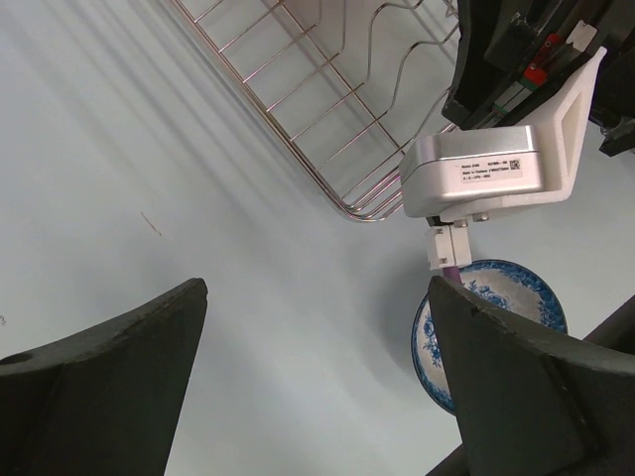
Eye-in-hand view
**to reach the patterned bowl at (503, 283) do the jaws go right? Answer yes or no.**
yes

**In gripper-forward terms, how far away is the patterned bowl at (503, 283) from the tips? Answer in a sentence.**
The approach-axis offset between the TCP and the patterned bowl at (503, 283) is 3.2 in.

